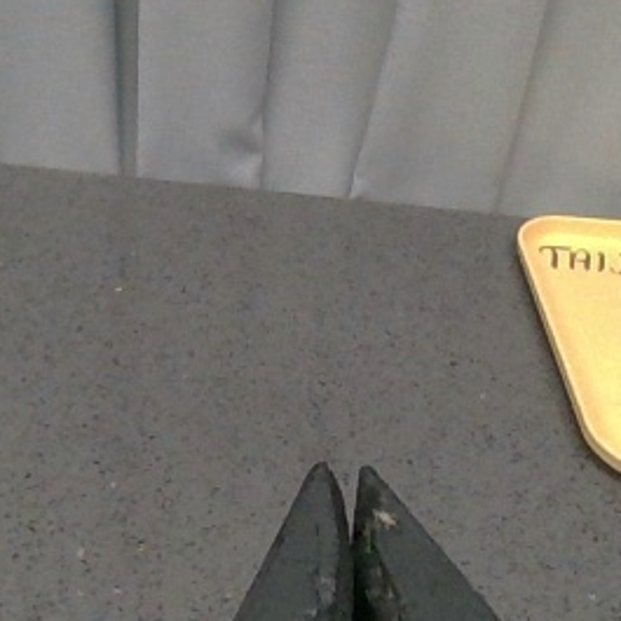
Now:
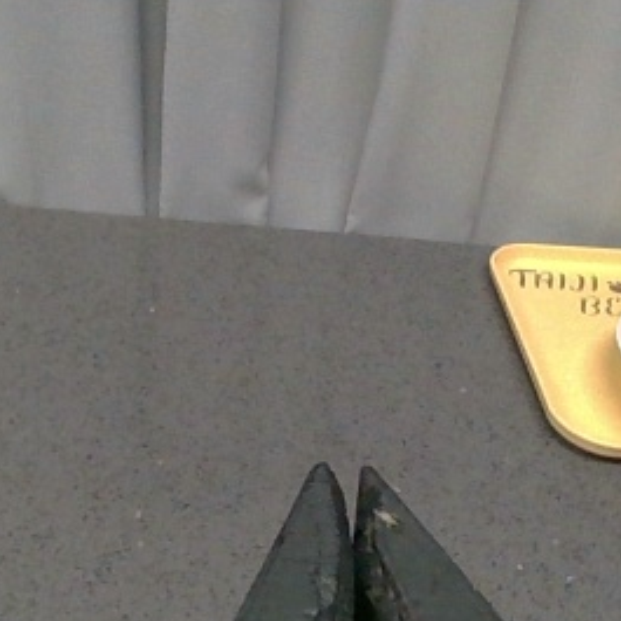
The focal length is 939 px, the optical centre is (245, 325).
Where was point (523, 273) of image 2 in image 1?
[556, 250]
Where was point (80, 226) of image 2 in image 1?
[45, 186]
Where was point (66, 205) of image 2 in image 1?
[30, 161]
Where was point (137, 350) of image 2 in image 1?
[97, 339]
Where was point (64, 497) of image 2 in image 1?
out of view
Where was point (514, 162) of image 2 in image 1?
[549, 122]
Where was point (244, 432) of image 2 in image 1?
[218, 446]
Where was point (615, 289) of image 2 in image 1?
out of view
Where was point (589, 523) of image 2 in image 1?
out of view
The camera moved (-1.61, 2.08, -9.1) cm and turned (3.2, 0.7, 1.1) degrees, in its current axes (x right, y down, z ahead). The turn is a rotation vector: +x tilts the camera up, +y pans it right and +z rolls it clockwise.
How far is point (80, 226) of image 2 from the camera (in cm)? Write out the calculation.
In image 1: (45, 186)
Lens distortion: small
Without the rotation = (45, 186) rotated by (-3.2, -0.7, -1.1) degrees = (32, 243)
Shift in x = 32 - 80 = -48 px
Pixels from centre = 32 - 245 = -213 px
Depth = (focal length * move right - pixels from centre * move ahead) / shift = (939 * (-1.61) - (-213) * (-9.1)) / (-48) = (-1511.79 - 1938.3) / (-48) = -3450.09 / (-48) = 71.9 cm
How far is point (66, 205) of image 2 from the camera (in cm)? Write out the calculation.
In image 1: (30, 161)
Lens distortion: small
Without the rotation = (30, 161) rotated by (-3.2, -0.7, -1.1) degrees = (17, 218)
Shift in x = 17 - 66 = -49 px
Pixels from centre = 17 - 245 = -228 px
Depth = (focal length * move right - pixels from centre * move ahead) / shift = (939 * (-1.61) - (-228) * (-9.1)) / (-49) = (-1511.79 - 2074.8) / (-49) = -3586.59 / (-49) = 73.2 cm
